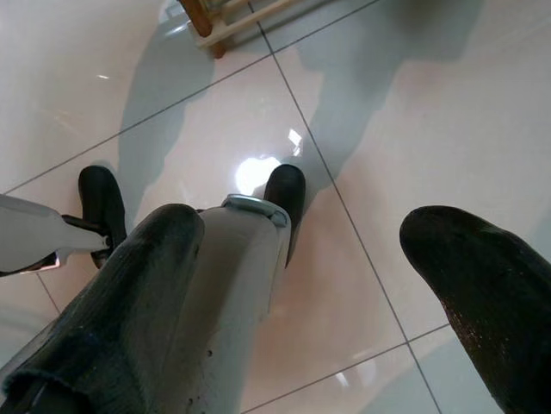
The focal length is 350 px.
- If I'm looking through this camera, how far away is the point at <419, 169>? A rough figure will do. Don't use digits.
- fifty-eight centimetres
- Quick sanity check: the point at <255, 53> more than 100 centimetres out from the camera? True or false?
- false
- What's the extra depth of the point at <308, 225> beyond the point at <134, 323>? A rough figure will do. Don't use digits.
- fifty-four centimetres
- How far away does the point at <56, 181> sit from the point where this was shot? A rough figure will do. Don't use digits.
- sixty-three centimetres
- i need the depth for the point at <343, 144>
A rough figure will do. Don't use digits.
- fifty-eight centimetres
